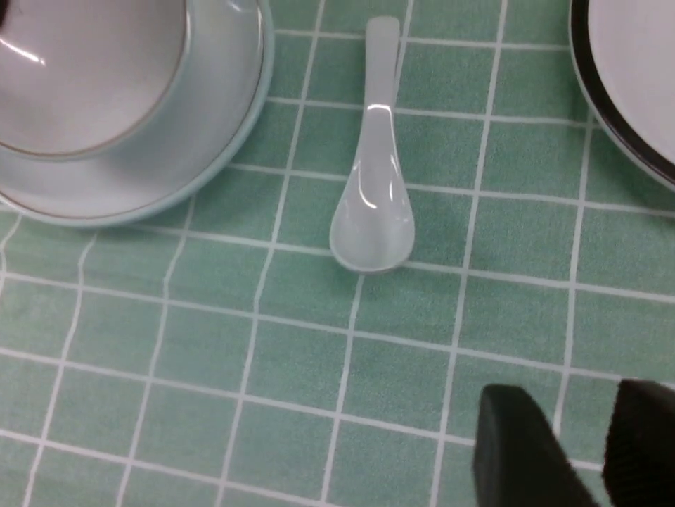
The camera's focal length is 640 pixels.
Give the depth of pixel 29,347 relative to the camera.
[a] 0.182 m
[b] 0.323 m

[b] 0.323 m

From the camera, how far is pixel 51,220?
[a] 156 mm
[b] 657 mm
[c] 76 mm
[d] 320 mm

[d] 320 mm

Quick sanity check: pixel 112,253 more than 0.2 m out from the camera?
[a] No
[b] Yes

[b] Yes

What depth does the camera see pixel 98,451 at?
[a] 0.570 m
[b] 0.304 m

[b] 0.304 m

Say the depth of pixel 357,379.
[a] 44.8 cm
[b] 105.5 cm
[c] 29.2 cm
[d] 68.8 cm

[c] 29.2 cm

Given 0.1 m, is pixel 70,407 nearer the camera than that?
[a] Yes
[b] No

[b] No

